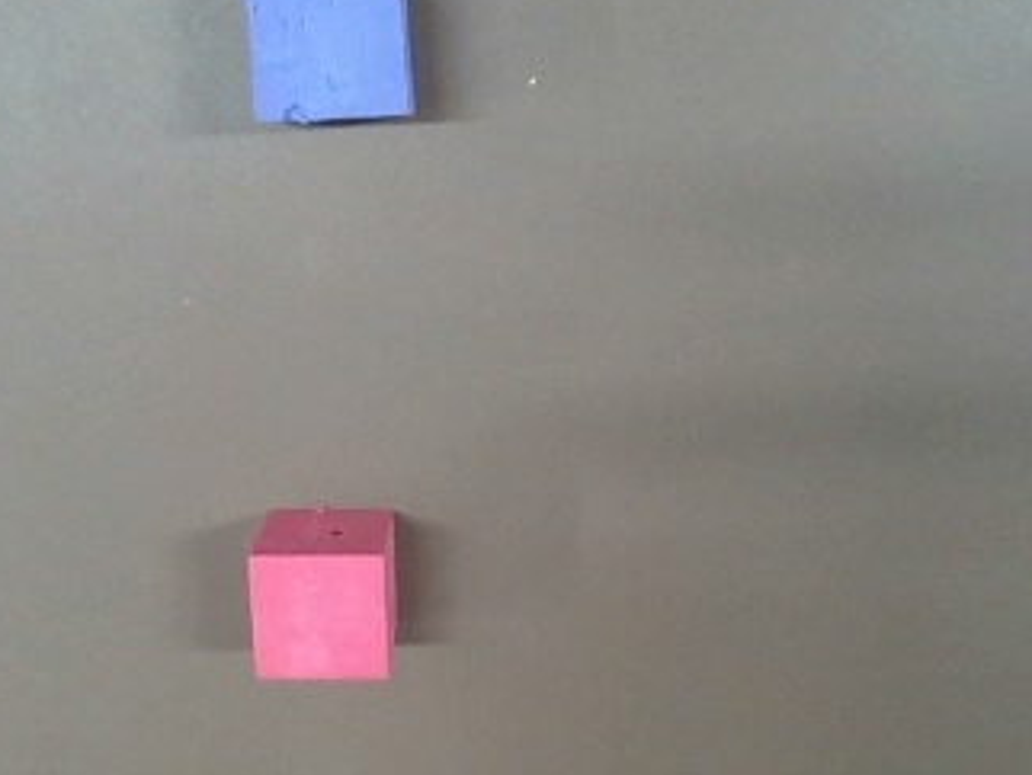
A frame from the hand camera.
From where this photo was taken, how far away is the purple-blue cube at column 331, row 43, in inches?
approximately 19.0 in
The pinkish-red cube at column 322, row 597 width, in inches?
approximately 2.6 in
